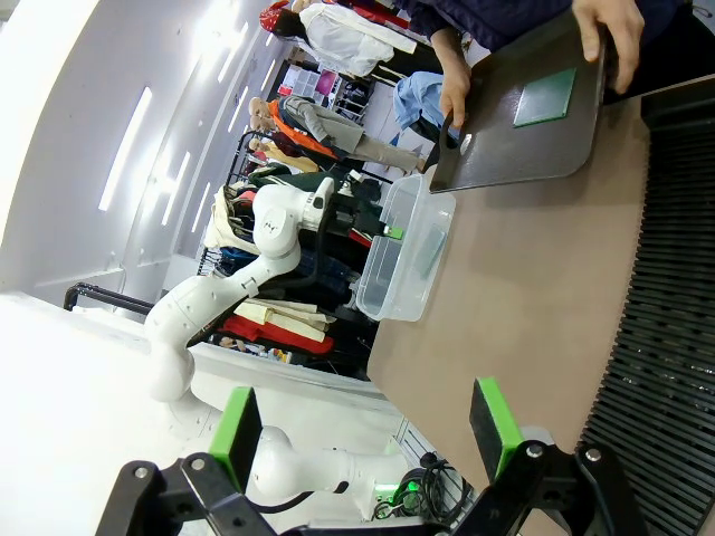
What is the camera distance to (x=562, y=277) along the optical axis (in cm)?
49.7

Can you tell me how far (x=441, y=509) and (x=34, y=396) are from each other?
2.053m

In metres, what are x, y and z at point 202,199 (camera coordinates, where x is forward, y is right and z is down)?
(6.675, -2.747, -1.374)

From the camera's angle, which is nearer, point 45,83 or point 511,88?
point 511,88

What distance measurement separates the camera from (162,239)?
5323 millimetres

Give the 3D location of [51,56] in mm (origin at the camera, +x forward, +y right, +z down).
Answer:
(1453, -1632, -1176)

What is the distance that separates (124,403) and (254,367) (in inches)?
28.90

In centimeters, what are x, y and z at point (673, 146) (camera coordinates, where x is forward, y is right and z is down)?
(33.6, 35.3, -14.6)

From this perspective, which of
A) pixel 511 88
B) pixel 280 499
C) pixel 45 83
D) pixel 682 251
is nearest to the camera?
pixel 682 251

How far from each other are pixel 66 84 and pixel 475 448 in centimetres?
251.2

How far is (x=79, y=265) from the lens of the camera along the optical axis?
269.5 cm

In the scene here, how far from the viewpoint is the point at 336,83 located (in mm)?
6585

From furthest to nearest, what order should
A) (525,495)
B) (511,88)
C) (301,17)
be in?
1. (301,17)
2. (511,88)
3. (525,495)

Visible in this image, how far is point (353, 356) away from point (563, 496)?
7.332 ft

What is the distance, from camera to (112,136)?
2568mm

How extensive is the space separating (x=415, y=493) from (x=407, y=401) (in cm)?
25.1

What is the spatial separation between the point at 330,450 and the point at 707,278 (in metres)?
0.892

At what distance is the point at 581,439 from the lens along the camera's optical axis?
0.361 meters

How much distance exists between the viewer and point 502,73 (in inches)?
23.51

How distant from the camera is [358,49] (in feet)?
6.939

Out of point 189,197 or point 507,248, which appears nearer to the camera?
point 507,248

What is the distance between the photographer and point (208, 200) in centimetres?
677.6

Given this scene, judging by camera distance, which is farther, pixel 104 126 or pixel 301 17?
pixel 104 126
